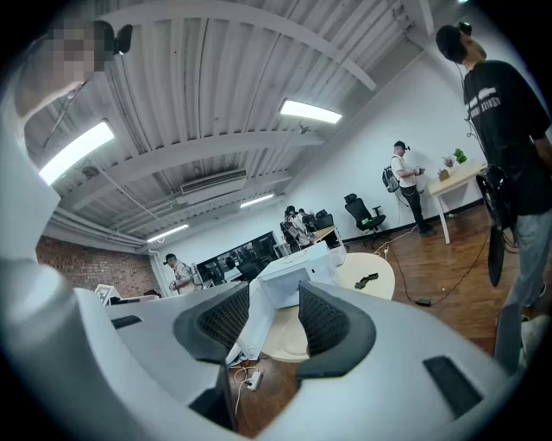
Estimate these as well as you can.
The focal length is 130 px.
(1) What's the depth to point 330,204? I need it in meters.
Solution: About 3.48 m
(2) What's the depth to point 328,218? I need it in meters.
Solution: About 3.18 m
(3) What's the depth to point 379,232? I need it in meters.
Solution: About 2.49 m
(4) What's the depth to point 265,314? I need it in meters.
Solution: About 0.61 m
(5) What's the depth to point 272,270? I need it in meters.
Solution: About 0.77 m
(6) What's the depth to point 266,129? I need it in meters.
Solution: About 2.19 m
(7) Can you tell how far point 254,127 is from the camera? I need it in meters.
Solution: About 2.02 m
